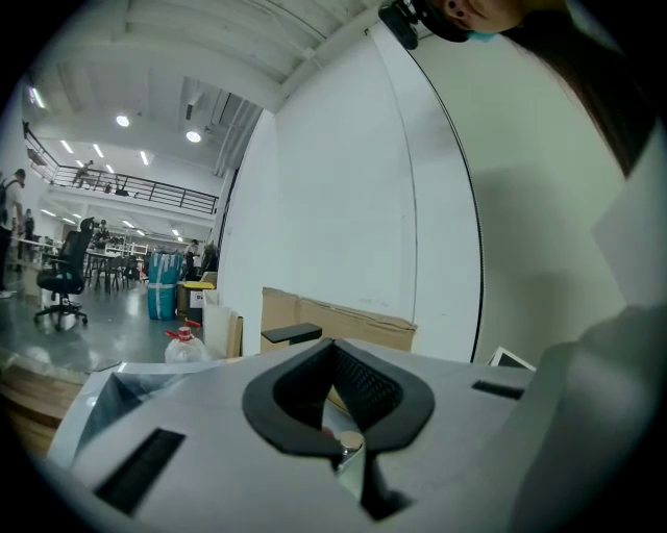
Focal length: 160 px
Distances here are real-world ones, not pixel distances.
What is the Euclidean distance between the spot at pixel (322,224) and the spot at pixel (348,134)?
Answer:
About 12.1 inches
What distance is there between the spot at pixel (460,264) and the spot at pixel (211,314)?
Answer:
About 53.3 inches
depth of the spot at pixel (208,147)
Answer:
About 168.7 inches
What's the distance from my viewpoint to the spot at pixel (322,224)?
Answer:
About 17.4 inches
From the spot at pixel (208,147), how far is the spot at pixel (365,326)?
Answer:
About 310.2 inches
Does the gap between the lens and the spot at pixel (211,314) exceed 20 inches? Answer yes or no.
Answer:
Yes
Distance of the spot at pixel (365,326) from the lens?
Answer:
About 10.6 inches
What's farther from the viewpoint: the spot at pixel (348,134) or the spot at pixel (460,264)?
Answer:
The spot at pixel (348,134)
